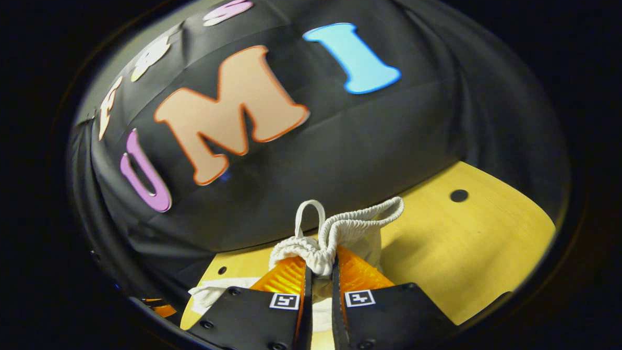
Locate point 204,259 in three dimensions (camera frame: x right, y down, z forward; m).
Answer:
(-0.500, 0.441, 0.564)

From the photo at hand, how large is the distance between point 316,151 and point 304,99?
14.8 cm

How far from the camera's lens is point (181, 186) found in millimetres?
429

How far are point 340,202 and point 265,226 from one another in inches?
9.74

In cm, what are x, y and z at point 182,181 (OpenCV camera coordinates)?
(-41.3, 2.2, 42.2)

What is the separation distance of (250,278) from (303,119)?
52.5 centimetres

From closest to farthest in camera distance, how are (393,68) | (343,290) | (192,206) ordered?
(343,290), (393,68), (192,206)

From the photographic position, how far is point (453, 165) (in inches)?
16.05

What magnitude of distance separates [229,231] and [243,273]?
0.172 m

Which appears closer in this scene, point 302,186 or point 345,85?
point 345,85

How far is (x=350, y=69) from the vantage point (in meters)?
0.334

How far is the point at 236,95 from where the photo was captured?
13.65 inches

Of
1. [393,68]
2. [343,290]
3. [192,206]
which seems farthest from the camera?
[192,206]

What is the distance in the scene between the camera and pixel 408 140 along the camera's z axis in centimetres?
38.6

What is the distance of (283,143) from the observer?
1.307ft

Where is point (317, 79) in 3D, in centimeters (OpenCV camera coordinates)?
(1.2, -26.5, 34.7)

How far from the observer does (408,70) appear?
1.053 ft

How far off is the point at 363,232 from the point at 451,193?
36.7 cm

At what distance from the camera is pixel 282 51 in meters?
0.311

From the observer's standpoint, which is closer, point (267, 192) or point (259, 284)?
point (259, 284)

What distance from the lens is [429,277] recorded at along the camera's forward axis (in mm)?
179

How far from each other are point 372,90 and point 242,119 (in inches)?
13.14

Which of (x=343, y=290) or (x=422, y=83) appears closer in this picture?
(x=343, y=290)
